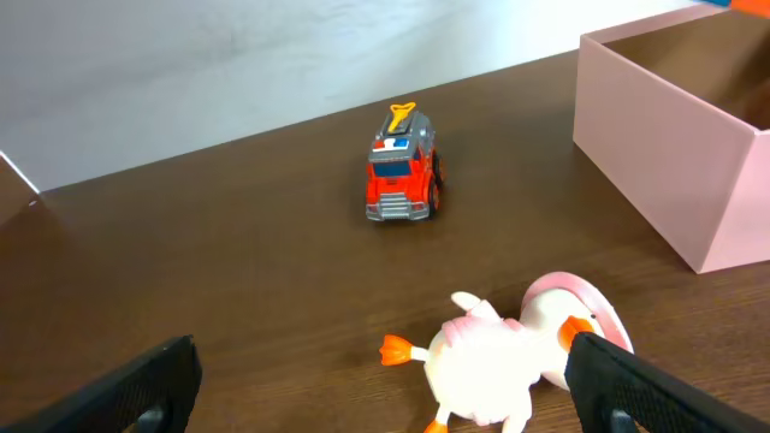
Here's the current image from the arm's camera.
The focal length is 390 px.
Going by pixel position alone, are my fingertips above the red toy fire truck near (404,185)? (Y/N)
N.

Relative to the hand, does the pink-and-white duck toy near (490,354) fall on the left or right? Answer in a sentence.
To line up with the pink-and-white duck toy near (490,354), the gripper must shift right.

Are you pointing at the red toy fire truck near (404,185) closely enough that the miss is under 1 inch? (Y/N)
N.

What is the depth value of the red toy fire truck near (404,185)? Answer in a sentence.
The picture puts the red toy fire truck near (404,185) at a depth of 12.8 inches.

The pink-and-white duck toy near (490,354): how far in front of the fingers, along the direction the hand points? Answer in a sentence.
Only counting the approach direction, the pink-and-white duck toy near (490,354) is forward of the fingertip plane by 2.8 inches.

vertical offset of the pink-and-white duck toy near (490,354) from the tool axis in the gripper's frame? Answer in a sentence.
The up/down move of the end effector in its own frame that lines it up with the pink-and-white duck toy near (490,354) is 2.9 inches down.

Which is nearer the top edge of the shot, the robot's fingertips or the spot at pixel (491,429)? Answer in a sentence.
The robot's fingertips are closer to the top edge than the spot at pixel (491,429).

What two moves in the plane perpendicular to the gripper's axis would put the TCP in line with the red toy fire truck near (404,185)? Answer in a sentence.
Aligning the claw with the red toy fire truck near (404,185) in gripper coordinates takes 0.6 inches right and 1.9 inches down.

